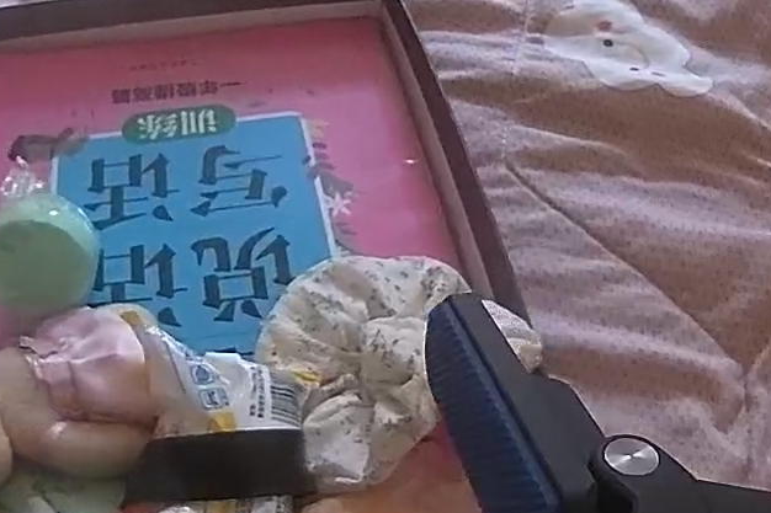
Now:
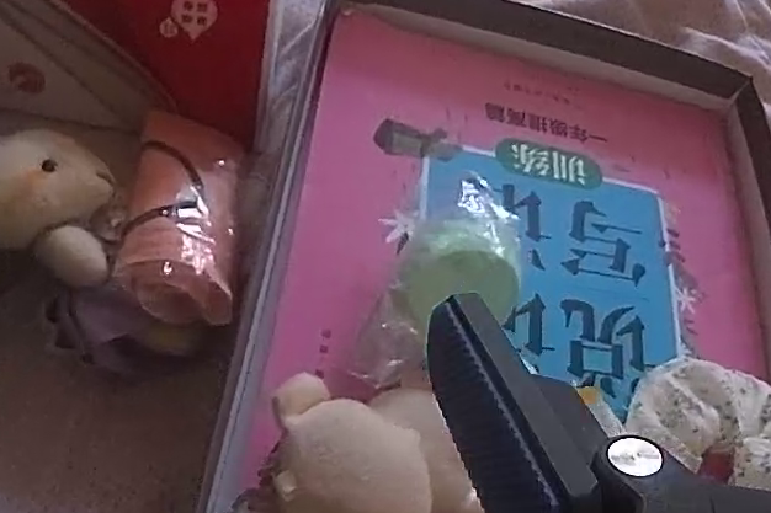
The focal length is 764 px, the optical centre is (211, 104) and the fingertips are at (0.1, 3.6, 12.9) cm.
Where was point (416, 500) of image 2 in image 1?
out of view
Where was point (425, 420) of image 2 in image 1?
[2, 375]
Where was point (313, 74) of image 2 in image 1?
out of view
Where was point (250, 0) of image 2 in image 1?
out of view
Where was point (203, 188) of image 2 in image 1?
out of view
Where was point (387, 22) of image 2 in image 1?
[11, 53]
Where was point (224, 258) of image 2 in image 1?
out of view
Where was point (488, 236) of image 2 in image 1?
[28, 210]
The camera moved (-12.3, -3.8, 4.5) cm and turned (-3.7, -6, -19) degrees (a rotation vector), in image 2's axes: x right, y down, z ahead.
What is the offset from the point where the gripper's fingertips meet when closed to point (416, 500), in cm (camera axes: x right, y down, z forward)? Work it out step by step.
In image 1: out of view, so can't triangulate
Depth by eye ≈ 16.8 cm
Right of the camera ≈ 5.2 cm
Down from the camera ≈ 9.9 cm
Offset = (right, down, depth) - fingertips = (5.2, 9.9, 16.8) - (0.1, 3.6, 12.9) = (5.1, 6.3, 3.9) cm
Between the fingers? no
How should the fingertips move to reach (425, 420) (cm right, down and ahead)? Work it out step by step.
In image 1: (2, 375)
Lens distortion: too large to triangulate
Depth by eye ≈ 18.8 cm
Right of the camera ≈ 5.8 cm
Down from the camera ≈ 8.5 cm
Offset = (right, down, depth) - fingertips = (5.8, 8.5, 18.8) - (0.1, 3.6, 12.9) = (5.7, 4.9, 5.9) cm
Between the fingers? no
